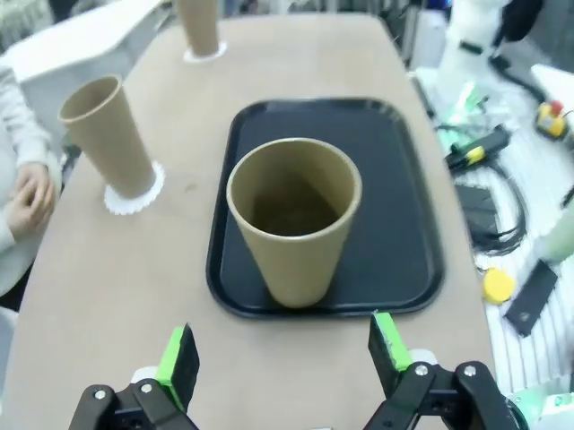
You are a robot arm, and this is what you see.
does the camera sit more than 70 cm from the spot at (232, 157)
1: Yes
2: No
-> 2
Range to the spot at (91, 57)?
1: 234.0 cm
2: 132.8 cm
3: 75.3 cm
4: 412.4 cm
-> 3
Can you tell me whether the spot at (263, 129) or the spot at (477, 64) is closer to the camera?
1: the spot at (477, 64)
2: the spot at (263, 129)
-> 2
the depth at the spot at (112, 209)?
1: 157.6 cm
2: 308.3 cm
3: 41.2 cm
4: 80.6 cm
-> 3
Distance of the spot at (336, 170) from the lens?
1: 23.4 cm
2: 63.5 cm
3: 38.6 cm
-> 1
